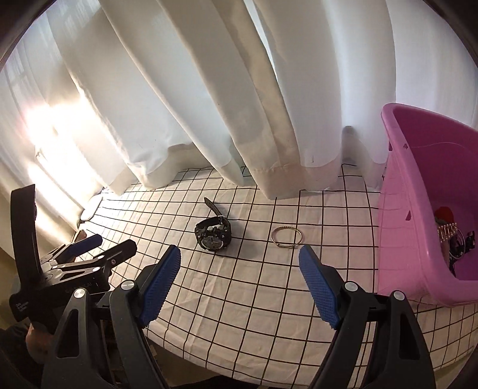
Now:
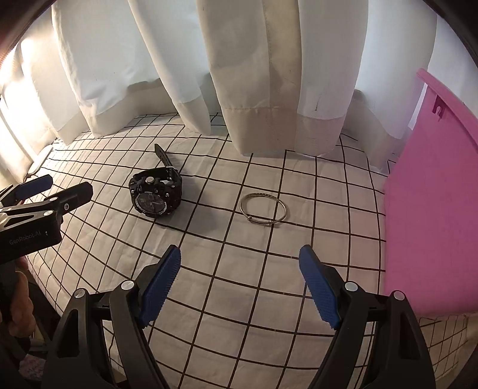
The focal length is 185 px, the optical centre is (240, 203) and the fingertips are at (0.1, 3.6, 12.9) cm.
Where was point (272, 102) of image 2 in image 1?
[282, 162]
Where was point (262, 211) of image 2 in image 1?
[286, 239]
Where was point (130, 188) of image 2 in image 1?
[195, 233]
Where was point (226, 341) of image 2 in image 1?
[267, 325]
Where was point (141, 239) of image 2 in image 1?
[207, 266]
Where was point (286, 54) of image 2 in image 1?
[283, 130]
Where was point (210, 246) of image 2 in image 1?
[254, 266]
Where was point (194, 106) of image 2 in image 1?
[228, 166]
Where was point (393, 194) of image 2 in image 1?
[384, 207]
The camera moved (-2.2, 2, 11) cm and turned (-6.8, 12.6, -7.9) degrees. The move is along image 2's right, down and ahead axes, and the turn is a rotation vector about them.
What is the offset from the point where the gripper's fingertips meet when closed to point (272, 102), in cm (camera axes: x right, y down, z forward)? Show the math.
In image 1: (282, 162)
Lens distortion: too large to triangulate
Depth: about 19.2 cm
Right of the camera: about 3.7 cm
Down from the camera: about -11.9 cm
Offset = (right, down, depth) - fingertips = (3.7, -11.9, 19.2) - (0.1, 3.6, 12.9) = (3.6, -15.5, 6.3) cm
Would closing now pinch that exact spot? no
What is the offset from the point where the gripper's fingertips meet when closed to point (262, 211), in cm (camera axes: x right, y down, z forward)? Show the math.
In image 1: (286, 239)
Lens distortion: too large to triangulate
Depth: about 21.2 cm
Right of the camera = (x - centre x) * depth / focal length = (262 - 240) * 21.2 / 185 = 2.5 cm
Down from the camera = (y - centre y) * depth / focal length = (211 - 203) * 21.2 / 185 = 0.9 cm
Offset = (right, down, depth) - fingertips = (2.5, 0.9, 21.2) - (0.1, 3.6, 12.9) = (2.4, -2.7, 8.3) cm
Would closing now pinch that exact spot? no
